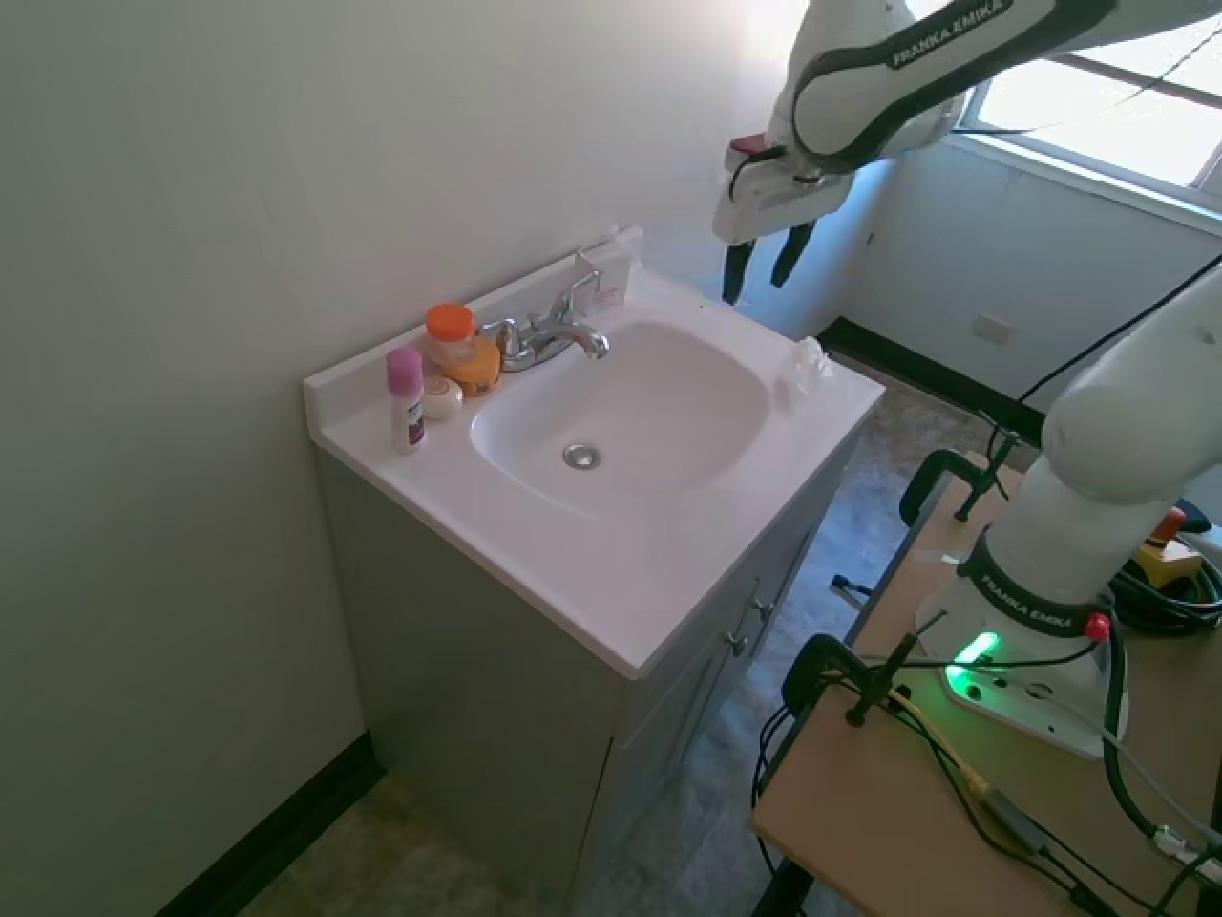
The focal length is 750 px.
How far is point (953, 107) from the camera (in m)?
0.679
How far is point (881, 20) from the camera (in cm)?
67.7
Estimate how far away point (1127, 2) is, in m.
0.504
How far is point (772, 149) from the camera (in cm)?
77.7
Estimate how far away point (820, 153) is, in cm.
65.6
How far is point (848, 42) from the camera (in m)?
0.693
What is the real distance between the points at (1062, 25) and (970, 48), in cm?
5.9
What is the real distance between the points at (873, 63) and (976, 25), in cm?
7.8
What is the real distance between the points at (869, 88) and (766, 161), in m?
0.174
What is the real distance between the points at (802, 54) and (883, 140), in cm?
16.1
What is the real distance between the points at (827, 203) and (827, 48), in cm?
20.1
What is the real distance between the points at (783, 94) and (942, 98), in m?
0.216
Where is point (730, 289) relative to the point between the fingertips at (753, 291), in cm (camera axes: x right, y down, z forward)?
-3.5, 0.7, -4.1
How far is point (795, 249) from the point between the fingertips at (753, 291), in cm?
7.0
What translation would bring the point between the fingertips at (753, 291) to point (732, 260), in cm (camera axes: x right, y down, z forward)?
-3.7, -2.0, -6.9
